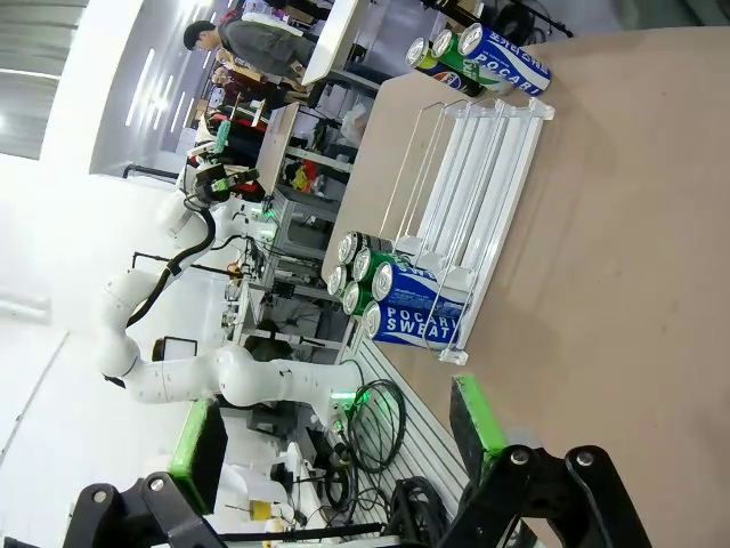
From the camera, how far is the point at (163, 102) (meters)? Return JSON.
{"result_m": 4.801}
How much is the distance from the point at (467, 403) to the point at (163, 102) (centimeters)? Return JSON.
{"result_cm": 599.0}
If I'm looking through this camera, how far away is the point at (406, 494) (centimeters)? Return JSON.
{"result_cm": 80.8}
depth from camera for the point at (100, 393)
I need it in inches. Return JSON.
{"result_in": 117.4}
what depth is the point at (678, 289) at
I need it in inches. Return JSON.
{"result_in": 12.1}
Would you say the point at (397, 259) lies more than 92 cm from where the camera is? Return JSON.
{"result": false}
